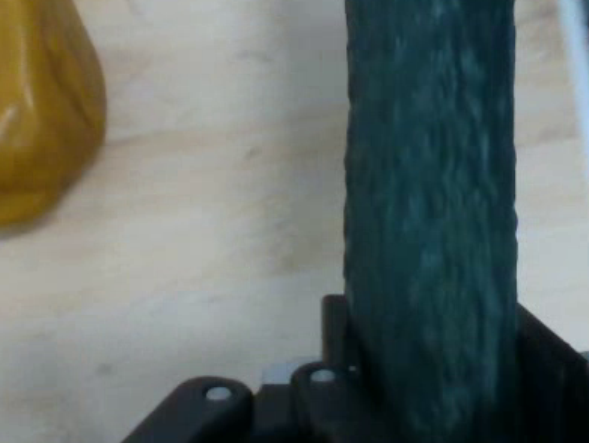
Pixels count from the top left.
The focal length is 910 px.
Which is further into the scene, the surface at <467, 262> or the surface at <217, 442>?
the surface at <467, 262>
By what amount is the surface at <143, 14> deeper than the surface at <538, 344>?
0.120 metres
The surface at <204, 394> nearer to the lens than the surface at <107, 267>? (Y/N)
Y
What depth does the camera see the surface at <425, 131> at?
0.160 metres
